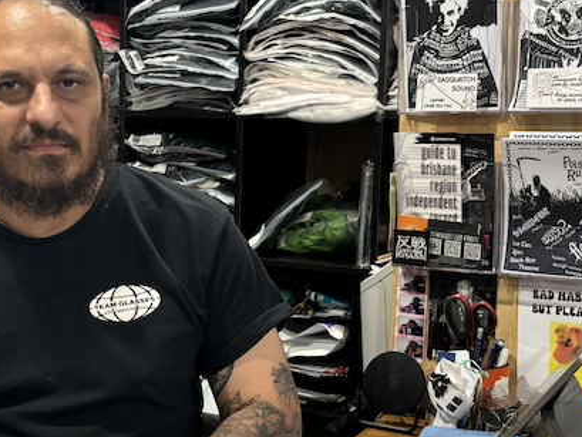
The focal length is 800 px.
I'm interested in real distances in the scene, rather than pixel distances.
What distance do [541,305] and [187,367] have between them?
68 cm

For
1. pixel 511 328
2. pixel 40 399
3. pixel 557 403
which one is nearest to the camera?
pixel 557 403

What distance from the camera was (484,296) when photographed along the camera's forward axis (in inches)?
62.8

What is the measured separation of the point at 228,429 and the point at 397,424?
1.38 ft

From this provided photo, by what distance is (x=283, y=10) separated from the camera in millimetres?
2245

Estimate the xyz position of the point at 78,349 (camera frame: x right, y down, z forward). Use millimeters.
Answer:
(-353, 217, 1302)

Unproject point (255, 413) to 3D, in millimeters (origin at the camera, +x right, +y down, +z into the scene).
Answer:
(-63, 334, 1370)

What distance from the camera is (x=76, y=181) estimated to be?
4.56 feet

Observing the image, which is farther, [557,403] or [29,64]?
[29,64]

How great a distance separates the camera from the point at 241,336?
1.41 meters

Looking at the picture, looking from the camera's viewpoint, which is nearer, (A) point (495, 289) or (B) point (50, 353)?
(B) point (50, 353)

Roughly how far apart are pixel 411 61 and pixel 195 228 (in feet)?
1.81

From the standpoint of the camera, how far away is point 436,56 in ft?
5.19

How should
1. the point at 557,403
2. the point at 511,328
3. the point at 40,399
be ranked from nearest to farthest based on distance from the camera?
1. the point at 557,403
2. the point at 40,399
3. the point at 511,328

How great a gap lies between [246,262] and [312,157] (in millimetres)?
1179

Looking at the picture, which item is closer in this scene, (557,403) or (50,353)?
(557,403)

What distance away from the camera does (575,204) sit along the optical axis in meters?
1.50

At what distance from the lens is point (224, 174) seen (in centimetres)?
240

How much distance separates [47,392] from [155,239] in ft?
1.06

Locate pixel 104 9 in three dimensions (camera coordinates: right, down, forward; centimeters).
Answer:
(-67, -75, 280)

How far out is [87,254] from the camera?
1.37 metres

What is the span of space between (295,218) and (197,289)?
933mm

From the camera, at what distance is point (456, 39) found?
156cm
